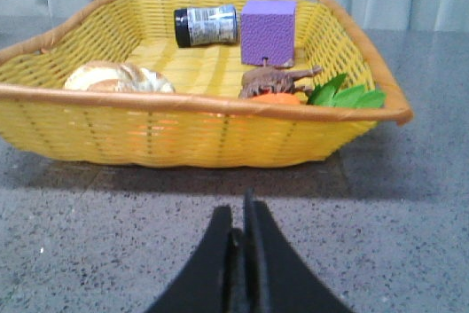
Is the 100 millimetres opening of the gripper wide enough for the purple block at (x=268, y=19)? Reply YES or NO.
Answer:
YES.
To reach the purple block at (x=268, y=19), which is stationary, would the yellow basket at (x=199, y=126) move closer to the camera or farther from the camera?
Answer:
Farther.
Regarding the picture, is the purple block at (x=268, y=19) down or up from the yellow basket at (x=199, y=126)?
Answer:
Up.
